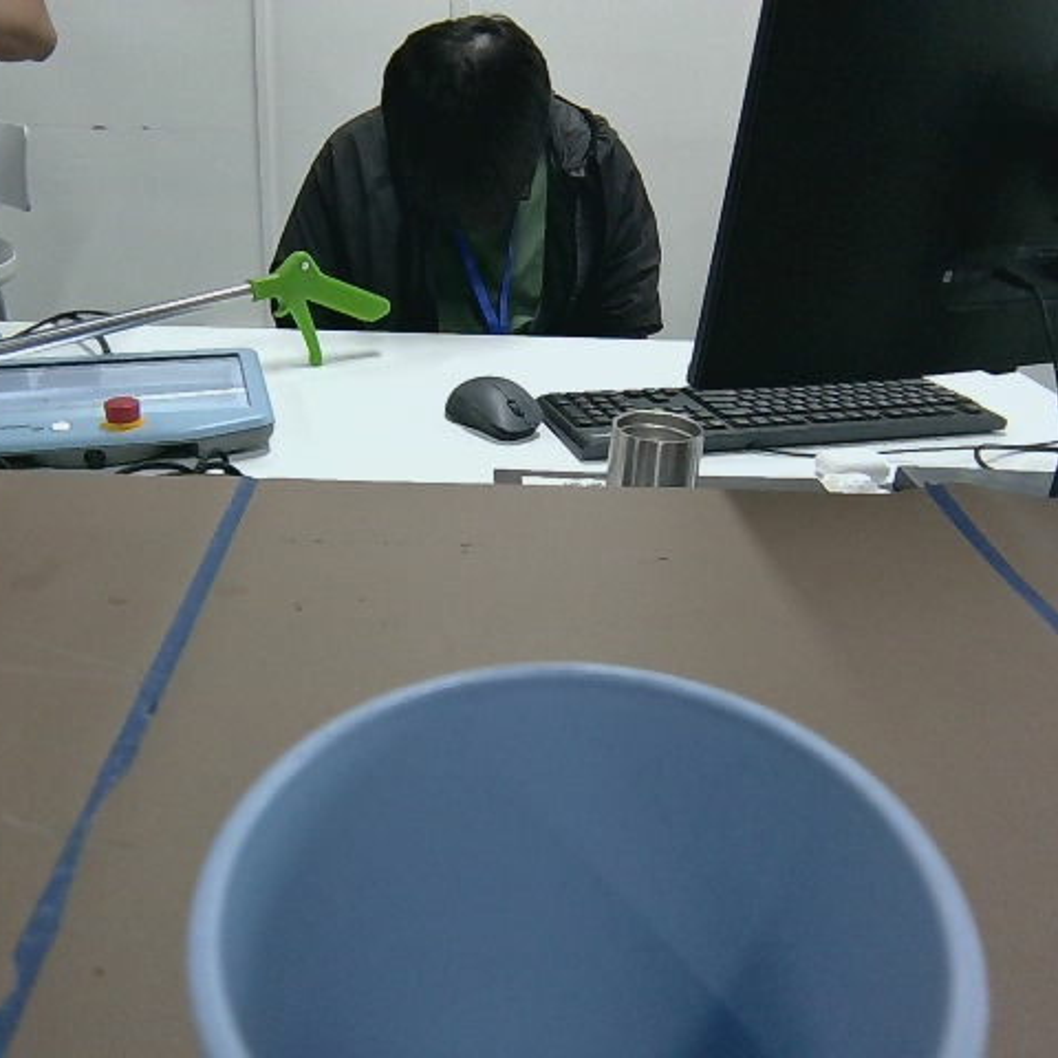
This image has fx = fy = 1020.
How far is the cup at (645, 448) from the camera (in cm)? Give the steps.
True size: about 5.6 cm
Edges: (609, 448), (702, 448)
Apparent size = 702 - 609 = 93 px
Distance = focal length * true size / apparent size = 1020 * 5.6 / 93 = 61.4 cm
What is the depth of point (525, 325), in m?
1.451
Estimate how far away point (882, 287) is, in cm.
65.9
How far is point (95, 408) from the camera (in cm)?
89.2
